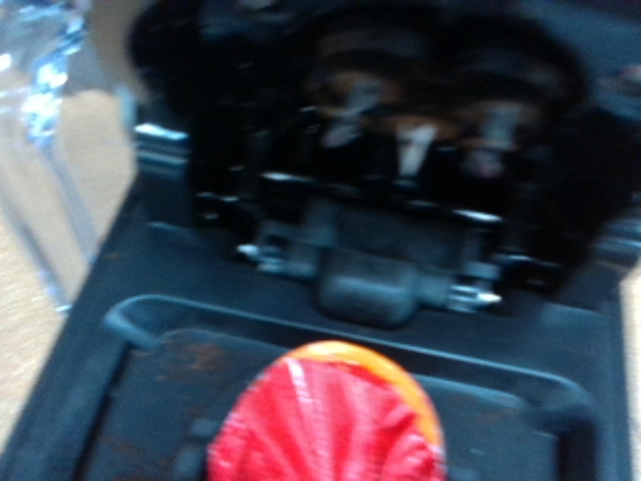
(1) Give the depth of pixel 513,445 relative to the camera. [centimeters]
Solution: 13.2 cm
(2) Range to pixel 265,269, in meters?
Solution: 0.136 m
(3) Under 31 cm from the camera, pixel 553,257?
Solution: yes
